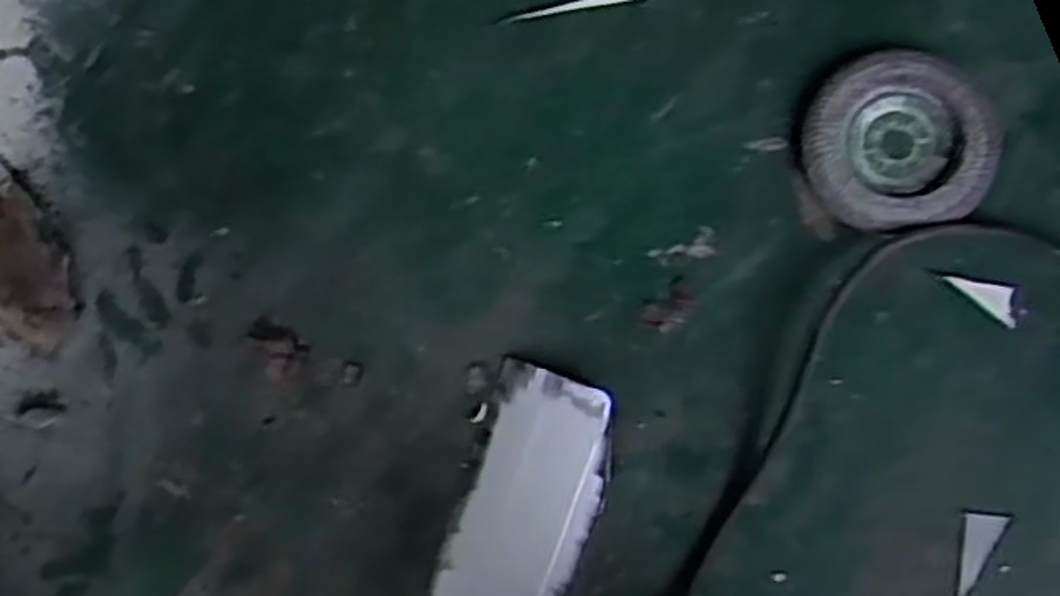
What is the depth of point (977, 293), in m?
0.529
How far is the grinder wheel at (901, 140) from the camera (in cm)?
53.6
